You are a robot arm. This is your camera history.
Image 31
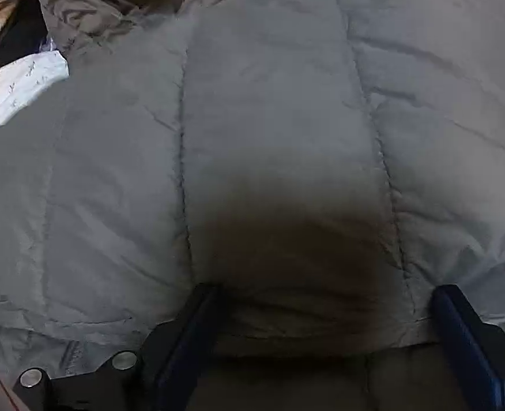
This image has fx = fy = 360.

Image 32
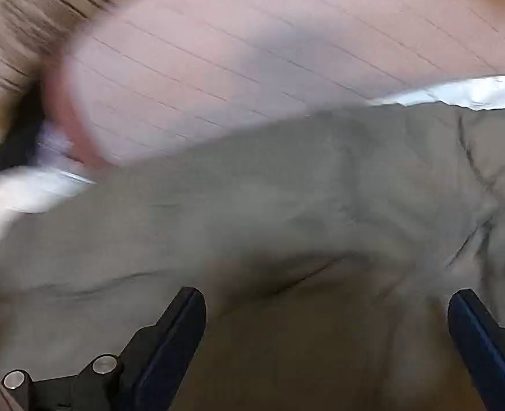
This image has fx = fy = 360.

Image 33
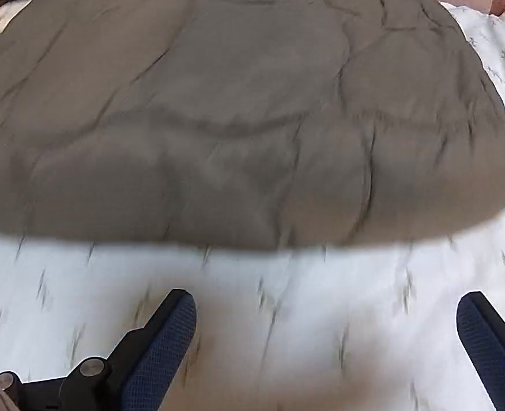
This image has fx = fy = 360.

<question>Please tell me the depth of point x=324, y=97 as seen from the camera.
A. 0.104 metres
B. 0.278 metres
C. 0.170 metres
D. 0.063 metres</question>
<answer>C</answer>
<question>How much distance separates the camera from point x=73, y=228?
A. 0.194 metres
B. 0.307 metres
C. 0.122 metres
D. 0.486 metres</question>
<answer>A</answer>
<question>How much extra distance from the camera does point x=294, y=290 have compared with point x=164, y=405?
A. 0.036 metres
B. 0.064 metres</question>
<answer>A</answer>
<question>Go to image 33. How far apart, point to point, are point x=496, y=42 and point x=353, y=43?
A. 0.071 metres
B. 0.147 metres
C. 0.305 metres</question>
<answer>C</answer>
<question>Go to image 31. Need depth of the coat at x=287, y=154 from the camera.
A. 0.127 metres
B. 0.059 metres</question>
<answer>A</answer>
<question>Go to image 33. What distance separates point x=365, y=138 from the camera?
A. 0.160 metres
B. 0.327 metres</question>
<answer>A</answer>
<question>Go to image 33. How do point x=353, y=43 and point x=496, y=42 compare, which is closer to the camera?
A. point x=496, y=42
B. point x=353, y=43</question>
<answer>B</answer>
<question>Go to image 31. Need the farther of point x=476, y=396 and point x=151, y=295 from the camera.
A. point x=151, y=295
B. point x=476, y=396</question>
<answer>A</answer>
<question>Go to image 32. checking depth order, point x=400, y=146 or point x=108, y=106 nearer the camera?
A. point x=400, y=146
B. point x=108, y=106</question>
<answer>A</answer>
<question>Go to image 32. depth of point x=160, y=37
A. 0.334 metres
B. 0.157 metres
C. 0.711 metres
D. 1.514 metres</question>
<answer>A</answer>
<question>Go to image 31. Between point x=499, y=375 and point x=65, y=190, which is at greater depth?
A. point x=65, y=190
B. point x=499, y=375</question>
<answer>A</answer>
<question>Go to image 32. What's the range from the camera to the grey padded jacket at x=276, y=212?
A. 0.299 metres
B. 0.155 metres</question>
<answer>B</answer>
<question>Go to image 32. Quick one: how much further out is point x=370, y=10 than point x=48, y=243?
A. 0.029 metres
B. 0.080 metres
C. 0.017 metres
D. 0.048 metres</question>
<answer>B</answer>
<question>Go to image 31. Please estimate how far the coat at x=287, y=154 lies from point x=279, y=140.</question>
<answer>0.007 metres</answer>
